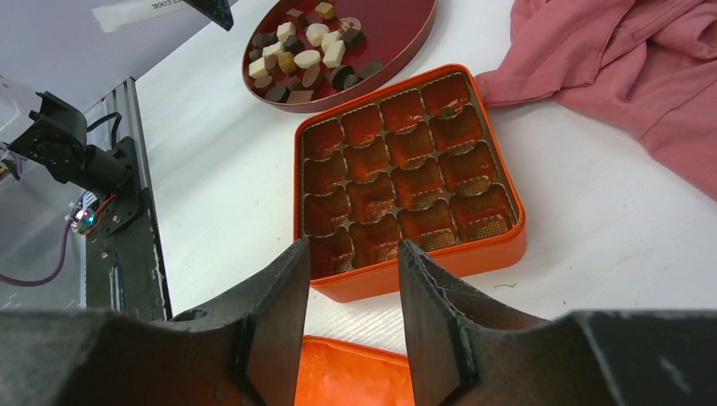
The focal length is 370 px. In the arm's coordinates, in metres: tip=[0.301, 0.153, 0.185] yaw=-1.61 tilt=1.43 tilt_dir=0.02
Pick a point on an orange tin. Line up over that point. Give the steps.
Orange tin: at (402, 177)
Going straight down, the gripper lands at: (435, 329)
Error right in the picture ≈ -0.011 m
Error up in the picture ≈ 0.133 m
Picture right, in the arm's axes = (cos(yaw), sin(yaw)) = (cos(-1.61), sin(-1.61)) = (-0.039, -0.999)
Picture up, in the arm's axes = (-sin(yaw), cos(yaw)) = (0.999, -0.039)
Move = error right * picture right + error up * picture up = -0.011 * (-0.039, -0.999) + 0.133 * (0.999, -0.039) = (0.133, 0.006) m
Goal = tip + move = (0.301, 0.153) + (0.133, 0.006) = (0.434, 0.159) m
Distance to move = sqrt(0.133^2 + 0.006^2) = 0.133 m
Lined up before moving (within 0.02 m)? 0.133 >= 0.02, so no
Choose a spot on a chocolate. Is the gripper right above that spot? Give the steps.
Chocolate: at (336, 78)
Going straight down, the gripper lands at: (435, 329)
Error right in the picture ≈ -0.086 m
Error up in the picture ≈ 0.307 m
Picture right, in the arm's axes = (cos(yaw), sin(yaw)) = (cos(-1.61), sin(-1.61)) = (-0.039, -0.999)
Picture up, in the arm's axes = (-sin(yaw), cos(yaw)) = (0.999, -0.039)
Move = error right * picture right + error up * picture up = -0.086 * (-0.039, -0.999) + 0.307 * (0.999, -0.039) = (0.310, 0.074) m
Goal = tip + move = (0.301, 0.153) + (0.310, 0.074) = (0.611, 0.227) m
Distance to move = sqrt(0.310^2 + 0.074^2) = 0.319 m
Lined up (within 0.02 m)? 0.319 >= 0.02, so no
